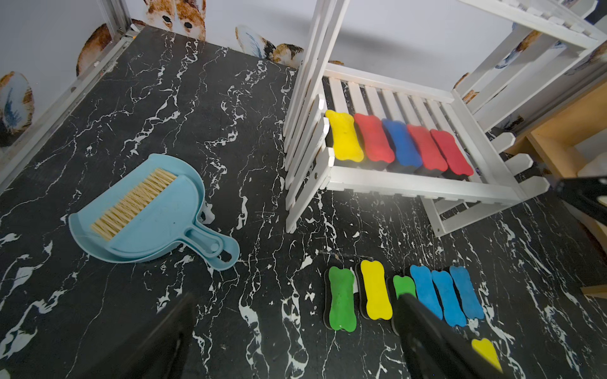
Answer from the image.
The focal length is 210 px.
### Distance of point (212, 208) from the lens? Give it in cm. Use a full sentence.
The camera sees point (212, 208) at a depth of 31.3 centimetres.

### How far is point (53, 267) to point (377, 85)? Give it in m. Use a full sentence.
A straight line from point (53, 267) to point (377, 85) would be 0.472 metres long.

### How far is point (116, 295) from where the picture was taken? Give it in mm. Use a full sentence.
Point (116, 295) is at a depth of 237 millimetres.

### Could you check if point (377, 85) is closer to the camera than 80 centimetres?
Yep.

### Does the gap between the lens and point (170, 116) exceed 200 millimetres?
Yep.

